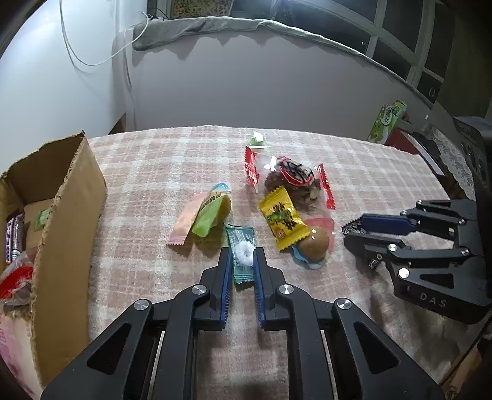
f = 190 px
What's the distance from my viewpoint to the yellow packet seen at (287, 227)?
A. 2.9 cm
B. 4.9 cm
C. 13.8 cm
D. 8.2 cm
C
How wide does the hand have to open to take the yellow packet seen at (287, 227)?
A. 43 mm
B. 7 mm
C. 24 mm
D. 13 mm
C
